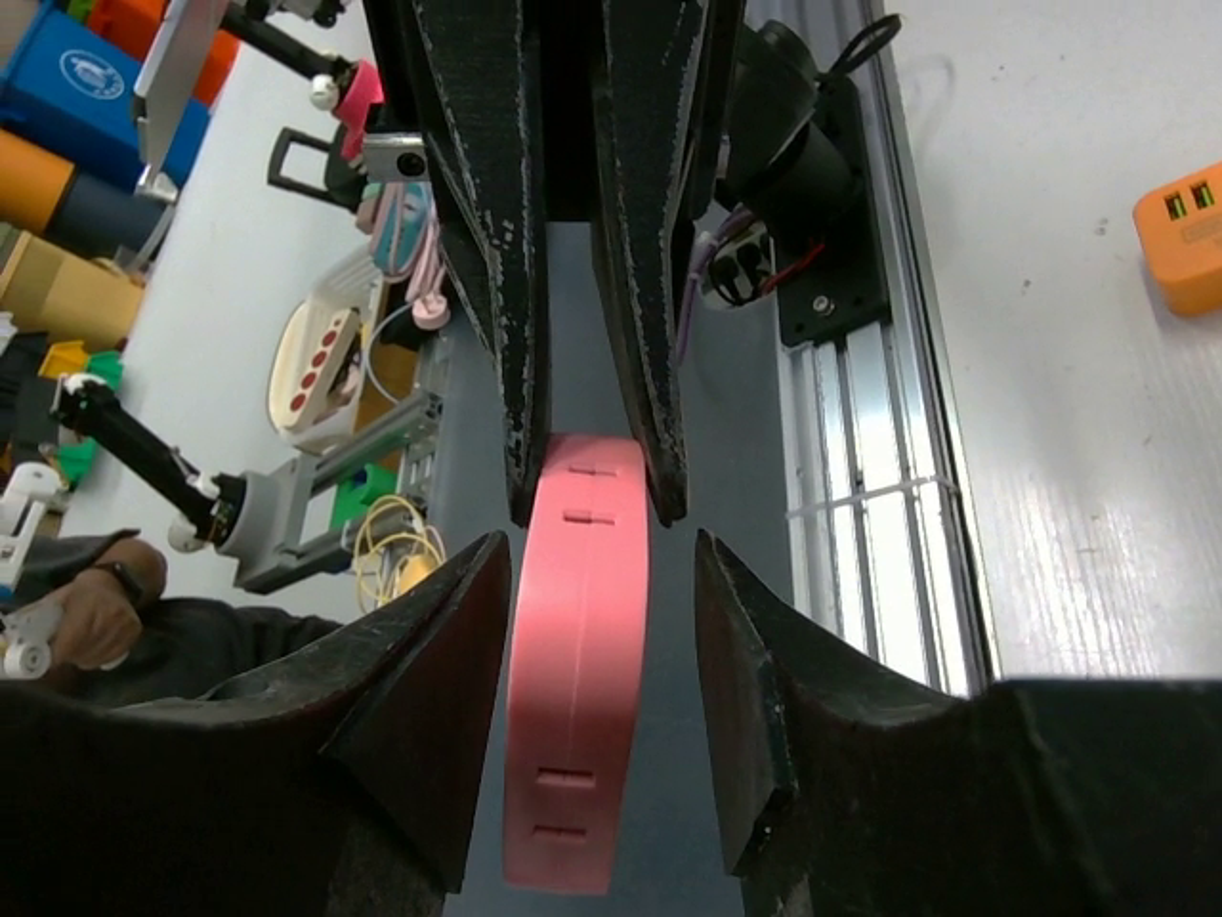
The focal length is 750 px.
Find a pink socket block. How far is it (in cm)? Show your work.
Location: (583, 593)
Edges: (510, 658), (639, 669)
Apparent size = sqrt((639 - 510)^2 + (669 - 658)^2) = 129 px
True size: about 1.8 cm
Depth = focal length * true size / apparent size = 750 * 1.8 / 129 = 10.5 cm
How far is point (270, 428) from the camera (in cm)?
142.9
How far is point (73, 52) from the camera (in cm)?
213.3
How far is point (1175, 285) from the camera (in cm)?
30.7
